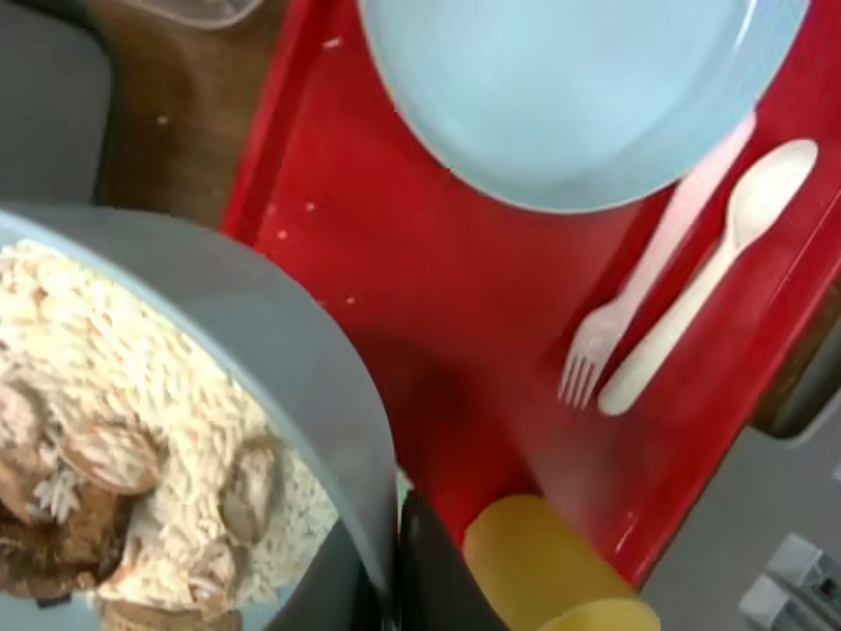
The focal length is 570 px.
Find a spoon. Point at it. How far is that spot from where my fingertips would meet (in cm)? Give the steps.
Where the fingertips would meet: at (389, 518), depth ≈ 9.5 cm
Spoon: at (766, 190), depth ≈ 26.7 cm
Ahead = object depth - fingertip depth = 26.7 - 9.5 = 17.2 cm
Right of the fingertips ≈ 17.7 cm
Down from the fingertips ≈ -9.4 cm
Total distance = √(ahead² + right² + down²) = √(17.2² + 17.7² + (-9.4)²) = 26.4 cm
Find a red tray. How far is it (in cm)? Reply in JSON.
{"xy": [458, 281], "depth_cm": 25.7}
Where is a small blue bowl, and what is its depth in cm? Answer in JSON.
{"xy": [572, 99], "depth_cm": 23.5}
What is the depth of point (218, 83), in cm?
20.6
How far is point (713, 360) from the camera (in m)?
0.314
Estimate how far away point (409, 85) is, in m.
0.213
